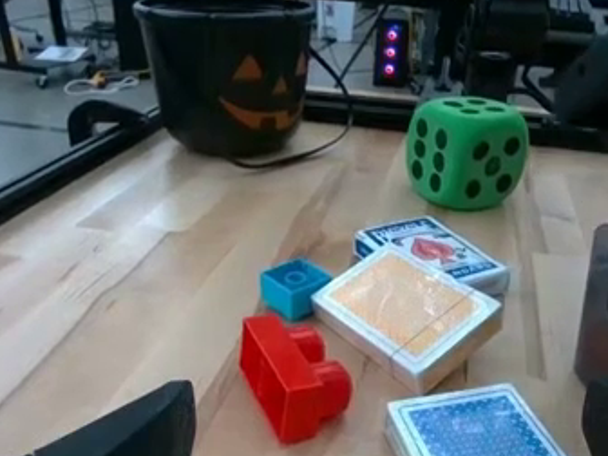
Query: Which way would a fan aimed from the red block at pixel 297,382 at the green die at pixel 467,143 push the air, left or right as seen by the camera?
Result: right
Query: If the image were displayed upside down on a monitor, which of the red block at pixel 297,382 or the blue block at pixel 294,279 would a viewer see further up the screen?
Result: the red block
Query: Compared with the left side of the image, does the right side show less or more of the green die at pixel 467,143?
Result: more
